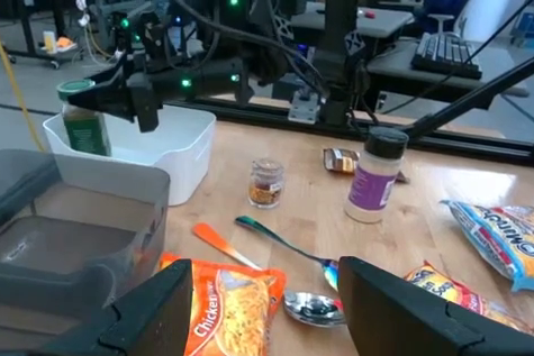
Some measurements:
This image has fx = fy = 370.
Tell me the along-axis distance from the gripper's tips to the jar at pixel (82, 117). 0.347 meters
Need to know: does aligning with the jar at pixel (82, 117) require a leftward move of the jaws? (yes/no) yes
